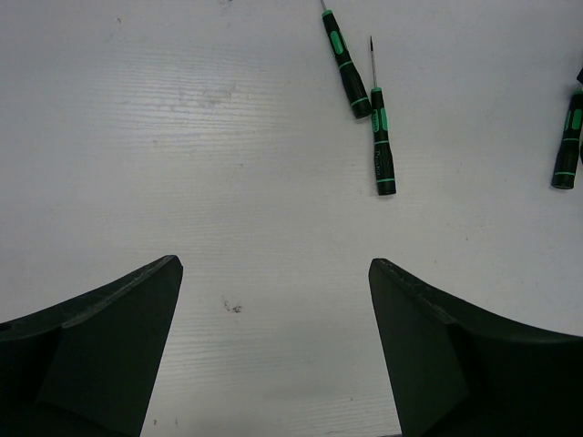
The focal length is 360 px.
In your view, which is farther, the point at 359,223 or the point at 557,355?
the point at 359,223

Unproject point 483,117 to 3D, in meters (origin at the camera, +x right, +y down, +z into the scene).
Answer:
(0.190, -0.103, 0.342)

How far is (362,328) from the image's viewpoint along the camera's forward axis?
0.34 meters

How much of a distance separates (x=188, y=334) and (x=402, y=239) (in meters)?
0.21

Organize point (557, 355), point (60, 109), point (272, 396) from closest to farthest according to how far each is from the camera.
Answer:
point (557, 355) → point (60, 109) → point (272, 396)

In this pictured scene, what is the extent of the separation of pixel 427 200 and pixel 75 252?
1.050ft

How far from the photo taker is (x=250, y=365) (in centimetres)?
32.5

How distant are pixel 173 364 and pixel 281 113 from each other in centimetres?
24.4

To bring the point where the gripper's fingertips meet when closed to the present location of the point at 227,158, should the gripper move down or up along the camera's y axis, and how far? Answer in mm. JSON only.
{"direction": "up", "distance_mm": 74}

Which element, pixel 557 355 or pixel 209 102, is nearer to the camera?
pixel 557 355

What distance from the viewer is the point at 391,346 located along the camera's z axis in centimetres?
12.2

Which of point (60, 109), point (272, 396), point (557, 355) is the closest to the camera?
point (557, 355)

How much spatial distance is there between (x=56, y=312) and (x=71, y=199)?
9.84 inches

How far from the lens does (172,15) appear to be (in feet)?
0.98

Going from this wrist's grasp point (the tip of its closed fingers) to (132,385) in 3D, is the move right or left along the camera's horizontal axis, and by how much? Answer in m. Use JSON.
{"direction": "left", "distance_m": 0.041}

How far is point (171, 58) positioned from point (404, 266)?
28.0 centimetres

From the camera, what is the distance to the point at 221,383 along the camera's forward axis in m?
0.32

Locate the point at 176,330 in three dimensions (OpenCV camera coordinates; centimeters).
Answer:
(-9.9, 9.5, 31.5)

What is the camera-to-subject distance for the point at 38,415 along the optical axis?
0.226 ft

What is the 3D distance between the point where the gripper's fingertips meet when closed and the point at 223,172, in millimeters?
182

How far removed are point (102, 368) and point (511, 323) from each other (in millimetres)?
99

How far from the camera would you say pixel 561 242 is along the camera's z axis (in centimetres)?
36.0

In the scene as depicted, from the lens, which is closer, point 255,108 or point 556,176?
point 255,108

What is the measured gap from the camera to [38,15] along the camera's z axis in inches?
11.29

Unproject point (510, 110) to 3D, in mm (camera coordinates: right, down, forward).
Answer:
(219, -111, 345)

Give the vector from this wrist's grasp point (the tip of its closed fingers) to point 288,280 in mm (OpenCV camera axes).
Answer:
(6, 35, 176)

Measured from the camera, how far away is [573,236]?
362mm
